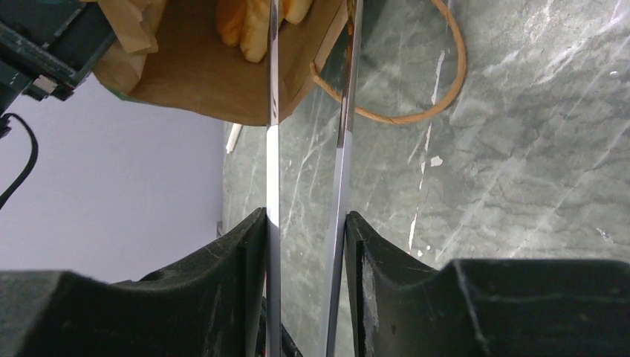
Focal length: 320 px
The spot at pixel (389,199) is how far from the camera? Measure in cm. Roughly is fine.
Approximately 23 cm.
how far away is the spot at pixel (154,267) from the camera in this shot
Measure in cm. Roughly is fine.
65 cm.
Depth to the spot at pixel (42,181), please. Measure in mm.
The spot at pixel (42,181) sits about 521 mm away.
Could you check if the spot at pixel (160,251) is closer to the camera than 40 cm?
nope
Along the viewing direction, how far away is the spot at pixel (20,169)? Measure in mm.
Approximately 503 mm.
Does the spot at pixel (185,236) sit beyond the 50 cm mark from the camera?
yep
